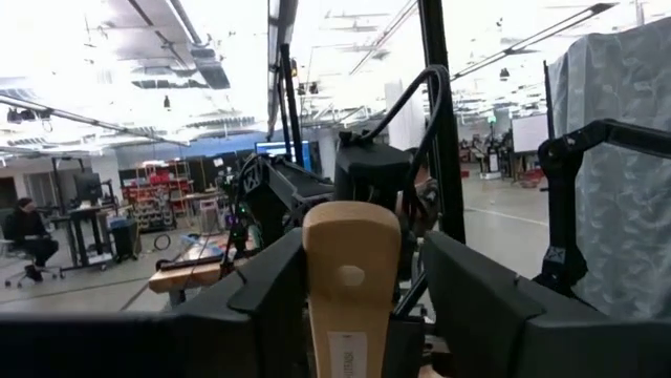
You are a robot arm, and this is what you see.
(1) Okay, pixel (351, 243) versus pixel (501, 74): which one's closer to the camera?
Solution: pixel (351, 243)
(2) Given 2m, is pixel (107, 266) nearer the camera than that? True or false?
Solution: false
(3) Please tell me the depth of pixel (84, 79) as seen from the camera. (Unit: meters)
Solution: 4.70
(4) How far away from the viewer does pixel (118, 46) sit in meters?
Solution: 4.26
